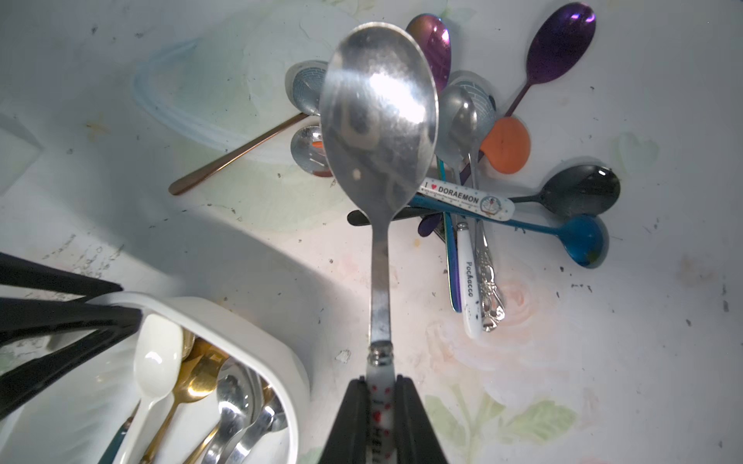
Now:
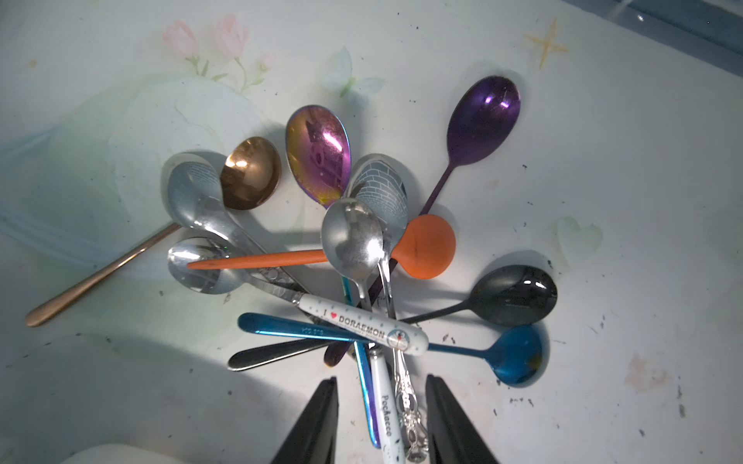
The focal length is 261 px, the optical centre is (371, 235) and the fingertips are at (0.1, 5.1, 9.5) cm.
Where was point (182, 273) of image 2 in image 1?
[302, 155]
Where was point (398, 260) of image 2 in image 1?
[485, 152]
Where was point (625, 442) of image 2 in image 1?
[673, 329]
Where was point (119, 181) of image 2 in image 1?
[250, 82]
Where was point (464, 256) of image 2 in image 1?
[535, 160]
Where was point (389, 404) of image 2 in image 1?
[472, 269]
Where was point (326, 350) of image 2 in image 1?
[421, 222]
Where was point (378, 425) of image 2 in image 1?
[460, 289]
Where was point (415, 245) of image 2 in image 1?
[502, 137]
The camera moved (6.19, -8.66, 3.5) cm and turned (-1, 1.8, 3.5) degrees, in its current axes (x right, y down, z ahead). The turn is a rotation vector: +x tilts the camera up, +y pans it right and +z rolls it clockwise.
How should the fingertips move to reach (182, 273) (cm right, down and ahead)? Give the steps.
Same point in image 1: (302, 155)
Lens distortion: small
Without the rotation = (302, 155) rotated by (1, -1.8, -3.5) degrees = (288, 154)
Parallax in y = 154 - 273 = -119 px
Pixels from centre = 154 - 235 = -81 px
Depth = (focal length · move down - pixels from centre · move ahead) / parallax = (261 · (-8.66) - (-81) · 3.5) / (-119) = (-2260.26 - (-283.5)) / (-119) = -1976.76 / (-119) = 16.6 cm
Right of the camera ≈ -12.0 cm
Down from the camera ≈ 2.2 cm
From the fingertips = (right, down, depth) - fingertips = (-12.0, 2.2, 16.6) - (0.1, 5.1, 9.5) = (-12.1, -2.9, 7.1) cm
Would the fingertips close on that exact spot? no
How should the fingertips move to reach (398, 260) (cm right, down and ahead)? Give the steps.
Same point in image 1: (485, 152)
Lens distortion: small
Without the rotation = (485, 152) rotated by (1, -1.8, -3.5) degrees = (471, 142)
Parallax in y = 142 - 260 = -118 px
Pixels from centre = 142 - 235 = -93 px
Depth = (focal length · move down - pixels from centre · move ahead) / parallax = (261 · (-8.66) - (-93) · 3.5) / (-118) = (-2260.26 - (-325.5)) / (-118) = -1934.76 / (-118) = 16.4 cm
Right of the camera ≈ 1.7 cm
Down from the camera ≈ 1.4 cm
From the fingertips = (right, down, depth) - fingertips = (1.7, 1.4, 16.4) - (0.1, 5.1, 9.5) = (1.6, -3.7, 6.9) cm
Would the fingertips close on that exact spot? no
